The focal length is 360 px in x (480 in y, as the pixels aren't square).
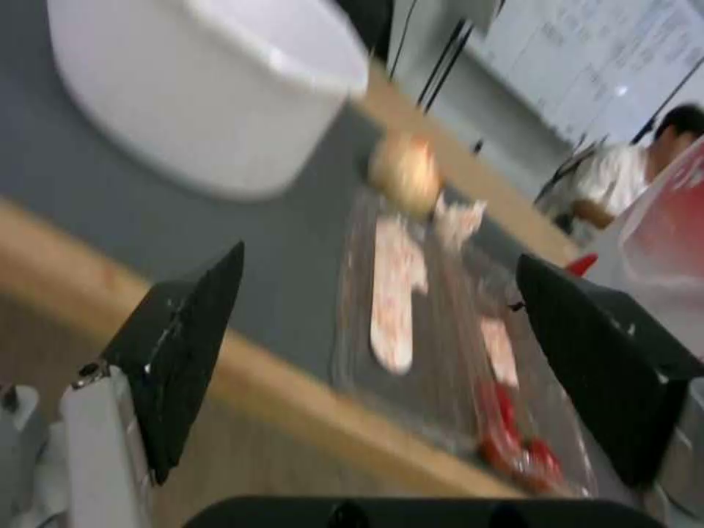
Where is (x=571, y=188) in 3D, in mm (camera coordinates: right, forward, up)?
(1288, 2070, 339)

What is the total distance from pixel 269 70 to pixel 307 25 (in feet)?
0.545

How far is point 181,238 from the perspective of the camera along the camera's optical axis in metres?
0.214

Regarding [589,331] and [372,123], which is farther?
[372,123]

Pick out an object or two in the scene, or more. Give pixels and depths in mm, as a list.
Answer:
- tray (441,331): 310 mm

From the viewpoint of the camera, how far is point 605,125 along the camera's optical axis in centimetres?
295.7

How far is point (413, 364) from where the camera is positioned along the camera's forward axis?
265mm

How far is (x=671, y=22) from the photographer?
2430 mm

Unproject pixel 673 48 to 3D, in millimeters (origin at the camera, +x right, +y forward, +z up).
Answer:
(2281, 2504, 1159)

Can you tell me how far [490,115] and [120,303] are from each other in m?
3.323

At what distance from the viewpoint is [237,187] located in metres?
0.249

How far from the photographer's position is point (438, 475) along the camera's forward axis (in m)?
0.225

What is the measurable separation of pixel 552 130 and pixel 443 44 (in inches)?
43.83

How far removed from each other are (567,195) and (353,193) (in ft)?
7.051

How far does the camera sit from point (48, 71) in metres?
0.227

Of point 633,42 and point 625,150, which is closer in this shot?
point 625,150

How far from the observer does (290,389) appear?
0.201 m

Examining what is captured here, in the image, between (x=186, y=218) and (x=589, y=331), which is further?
(x=186, y=218)
